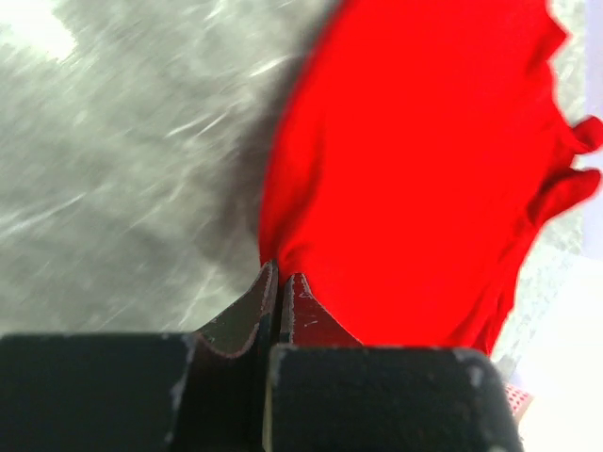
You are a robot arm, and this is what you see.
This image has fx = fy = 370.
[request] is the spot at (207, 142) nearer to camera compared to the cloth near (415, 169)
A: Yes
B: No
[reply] A
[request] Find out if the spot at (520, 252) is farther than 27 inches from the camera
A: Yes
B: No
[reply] B
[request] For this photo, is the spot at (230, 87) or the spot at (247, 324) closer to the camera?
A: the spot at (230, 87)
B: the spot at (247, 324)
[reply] B
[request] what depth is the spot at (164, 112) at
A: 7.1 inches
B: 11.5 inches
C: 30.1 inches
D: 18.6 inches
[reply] A
